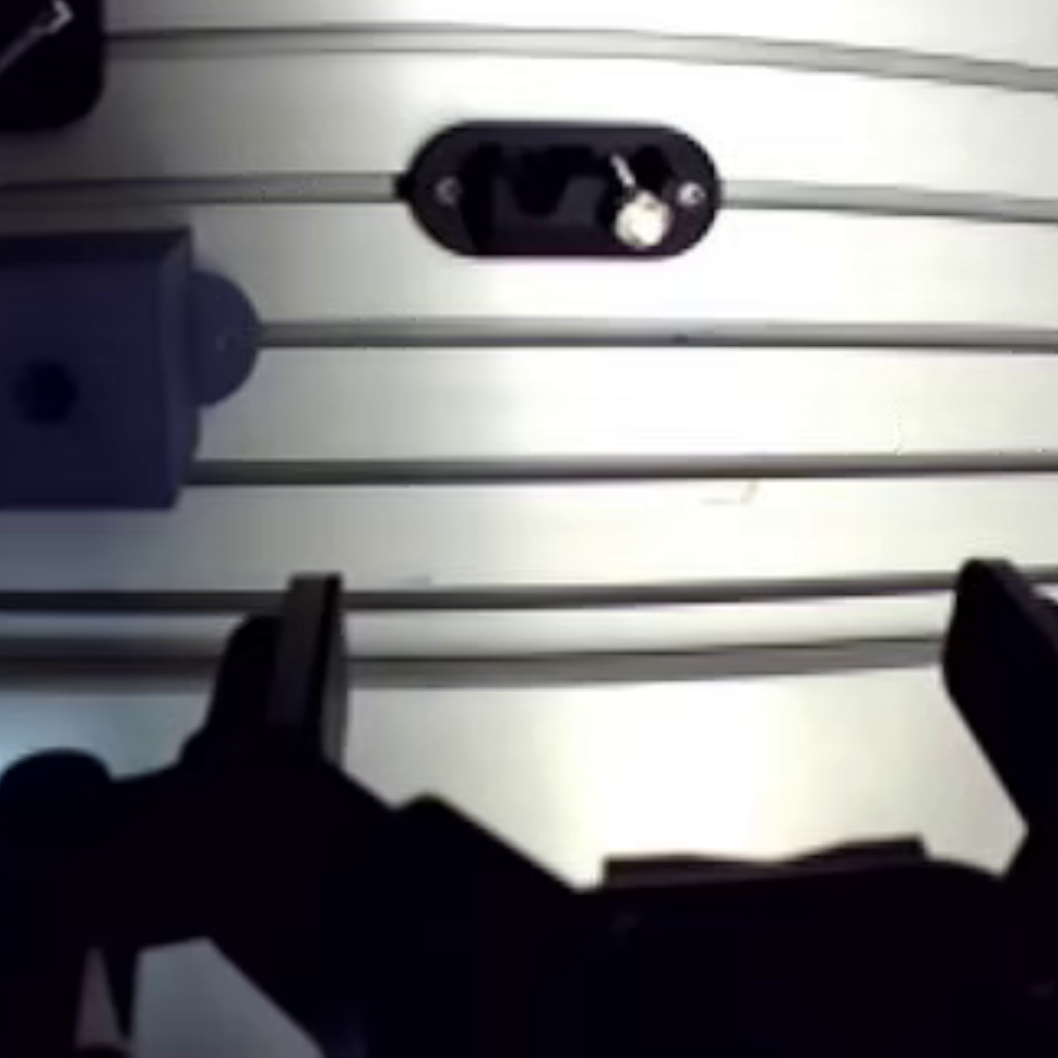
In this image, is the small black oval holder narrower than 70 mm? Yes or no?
Yes.
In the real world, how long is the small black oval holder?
109 mm.
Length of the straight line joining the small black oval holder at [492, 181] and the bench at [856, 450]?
173 mm.
